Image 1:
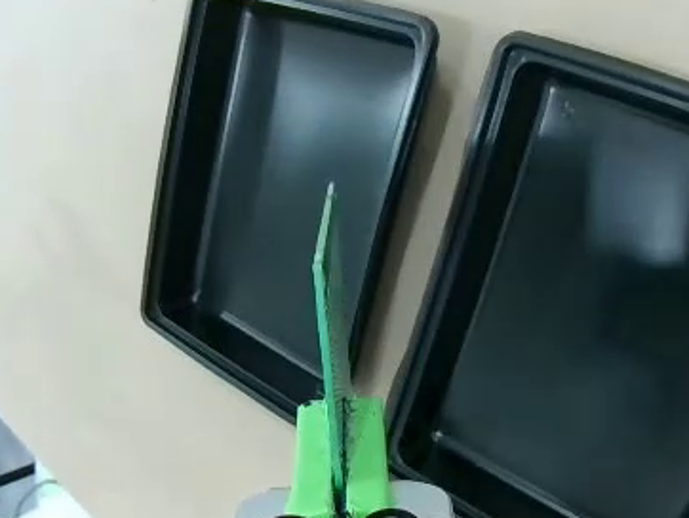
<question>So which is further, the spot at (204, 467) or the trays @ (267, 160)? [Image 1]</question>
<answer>The spot at (204, 467).</answer>
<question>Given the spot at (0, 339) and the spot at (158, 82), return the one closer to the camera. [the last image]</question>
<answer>The spot at (158, 82).</answer>
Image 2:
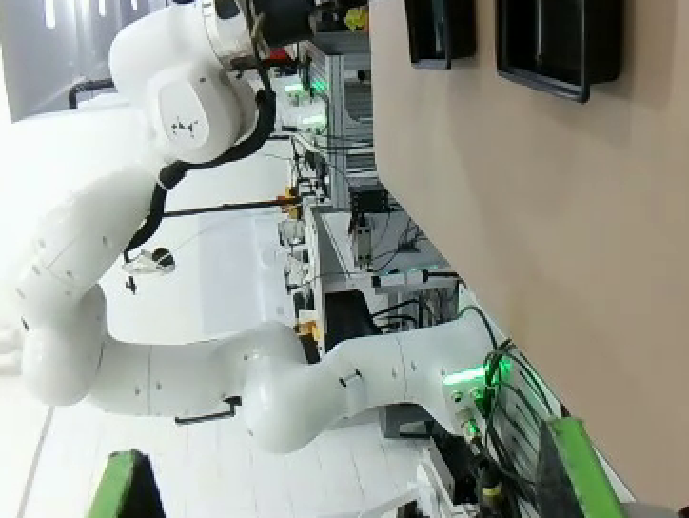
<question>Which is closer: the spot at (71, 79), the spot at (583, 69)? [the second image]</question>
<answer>The spot at (583, 69).</answer>
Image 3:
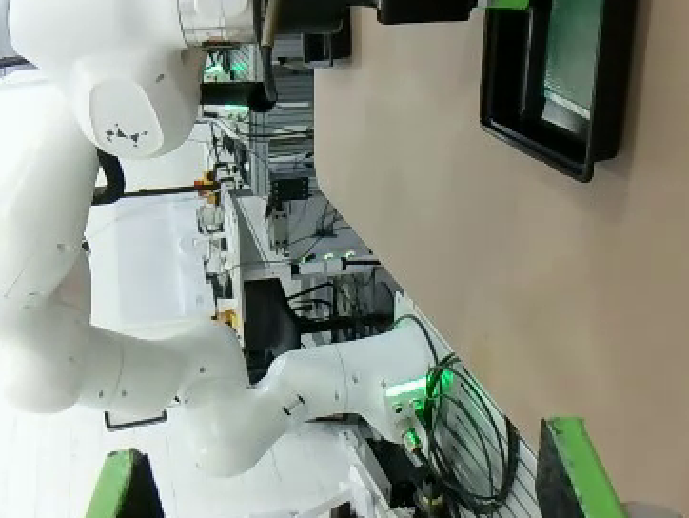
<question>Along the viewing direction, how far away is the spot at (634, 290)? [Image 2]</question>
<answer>Roughly 0.387 m.</answer>
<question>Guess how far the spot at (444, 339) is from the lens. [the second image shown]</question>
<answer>Roughly 1.047 m.</answer>
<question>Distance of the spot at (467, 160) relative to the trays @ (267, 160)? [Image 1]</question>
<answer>Roughly 0.127 m.</answer>
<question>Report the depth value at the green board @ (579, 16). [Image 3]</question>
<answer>Roughly 0.402 m.</answer>
